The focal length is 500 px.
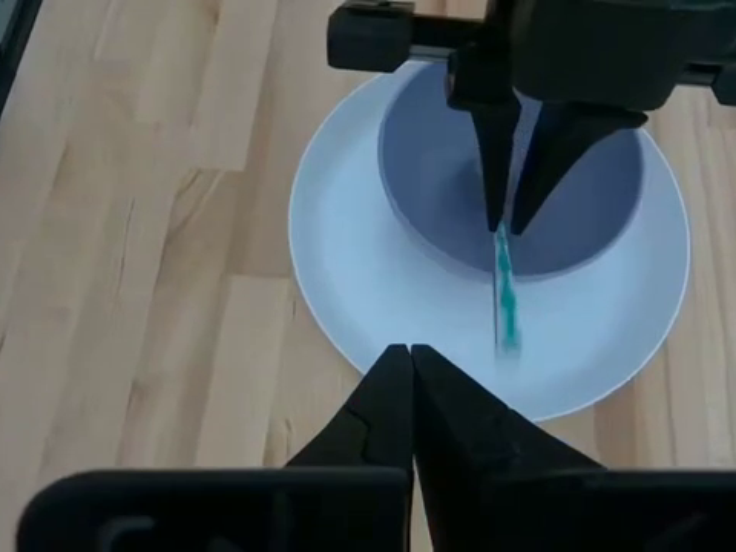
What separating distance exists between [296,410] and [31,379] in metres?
0.175

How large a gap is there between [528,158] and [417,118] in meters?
0.090

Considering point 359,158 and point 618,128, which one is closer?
point 618,128

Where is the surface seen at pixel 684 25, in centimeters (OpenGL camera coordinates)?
(8.8, 7.0, -13.7)

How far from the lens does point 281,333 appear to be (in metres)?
0.331

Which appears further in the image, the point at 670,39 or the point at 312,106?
the point at 312,106

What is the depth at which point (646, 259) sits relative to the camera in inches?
12.97

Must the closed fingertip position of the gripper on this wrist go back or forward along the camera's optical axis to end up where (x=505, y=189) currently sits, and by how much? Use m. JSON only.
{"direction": "forward", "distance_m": 0.133}

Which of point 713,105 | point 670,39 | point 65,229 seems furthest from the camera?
point 713,105

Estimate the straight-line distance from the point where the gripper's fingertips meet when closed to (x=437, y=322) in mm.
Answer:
222

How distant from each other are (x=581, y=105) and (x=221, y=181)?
0.251 metres

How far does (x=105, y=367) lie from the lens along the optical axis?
0.325 meters

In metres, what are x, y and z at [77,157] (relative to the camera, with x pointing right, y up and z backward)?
(-0.216, 0.088, -0.370)

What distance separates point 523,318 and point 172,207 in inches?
10.10

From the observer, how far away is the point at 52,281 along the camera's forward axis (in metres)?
0.342

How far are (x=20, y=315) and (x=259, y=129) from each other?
20.9 cm

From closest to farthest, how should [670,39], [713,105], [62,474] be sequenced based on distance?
[670,39]
[62,474]
[713,105]

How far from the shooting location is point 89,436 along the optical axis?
0.312 meters

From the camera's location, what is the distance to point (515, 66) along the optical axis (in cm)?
15.5

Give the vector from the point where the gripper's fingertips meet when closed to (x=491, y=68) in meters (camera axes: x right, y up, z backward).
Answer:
(0.040, 0.105, -0.095)

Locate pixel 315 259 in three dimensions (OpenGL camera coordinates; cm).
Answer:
(-3.5, 1.1, -33.2)

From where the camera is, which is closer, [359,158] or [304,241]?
[304,241]

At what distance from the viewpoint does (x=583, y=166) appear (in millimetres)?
313

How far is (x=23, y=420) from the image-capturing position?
12.39 inches

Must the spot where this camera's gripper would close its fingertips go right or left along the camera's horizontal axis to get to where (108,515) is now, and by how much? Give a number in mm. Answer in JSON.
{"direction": "left", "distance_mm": 30}

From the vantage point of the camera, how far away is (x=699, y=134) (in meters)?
0.373

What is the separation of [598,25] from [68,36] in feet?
1.386
